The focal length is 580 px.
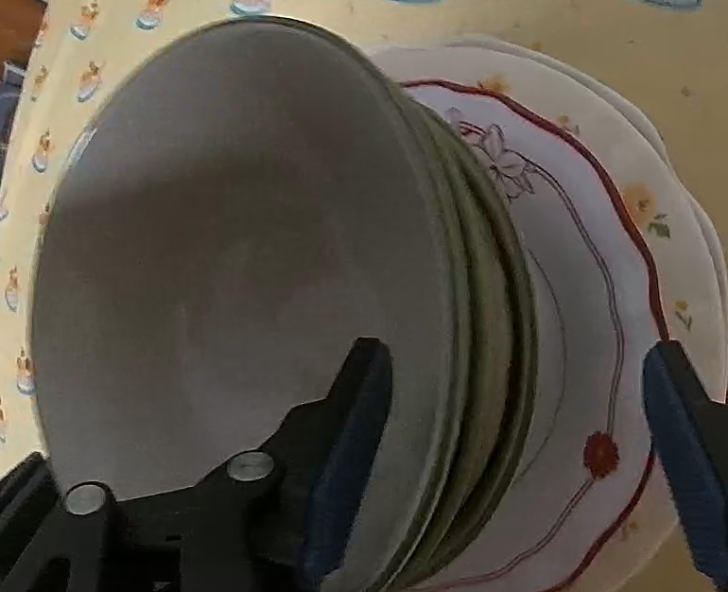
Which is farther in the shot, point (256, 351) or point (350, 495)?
point (256, 351)

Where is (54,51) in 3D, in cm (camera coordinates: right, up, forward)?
(-31.2, 21.0, 46.9)

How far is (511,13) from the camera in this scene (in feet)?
0.717

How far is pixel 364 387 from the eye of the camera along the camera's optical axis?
4.03 inches

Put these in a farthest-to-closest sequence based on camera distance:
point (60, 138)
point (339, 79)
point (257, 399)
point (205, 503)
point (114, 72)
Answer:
point (60, 138) → point (114, 72) → point (257, 399) → point (339, 79) → point (205, 503)

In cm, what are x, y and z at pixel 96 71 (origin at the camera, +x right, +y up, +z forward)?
(-22.3, 16.3, 40.7)

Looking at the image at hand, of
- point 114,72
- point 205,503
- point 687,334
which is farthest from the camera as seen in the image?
point 114,72

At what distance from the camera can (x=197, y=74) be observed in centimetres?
12.3

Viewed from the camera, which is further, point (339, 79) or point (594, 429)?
point (594, 429)

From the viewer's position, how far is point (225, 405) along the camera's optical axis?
15.8 centimetres

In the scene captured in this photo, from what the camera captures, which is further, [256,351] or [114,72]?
[114,72]

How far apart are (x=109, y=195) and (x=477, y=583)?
14.8 cm

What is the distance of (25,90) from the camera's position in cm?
49.3

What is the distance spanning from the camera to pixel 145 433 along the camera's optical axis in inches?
5.95

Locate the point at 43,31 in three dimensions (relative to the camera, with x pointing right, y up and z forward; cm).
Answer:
(-35.3, 24.6, 49.7)

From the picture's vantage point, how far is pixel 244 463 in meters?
0.086

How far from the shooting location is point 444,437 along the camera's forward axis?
80 millimetres

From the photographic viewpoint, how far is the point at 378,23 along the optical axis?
0.842 feet

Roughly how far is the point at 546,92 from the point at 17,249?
464 mm

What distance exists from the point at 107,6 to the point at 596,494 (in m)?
0.496

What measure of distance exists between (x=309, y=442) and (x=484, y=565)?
0.095 meters

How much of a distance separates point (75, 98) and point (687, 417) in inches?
18.96
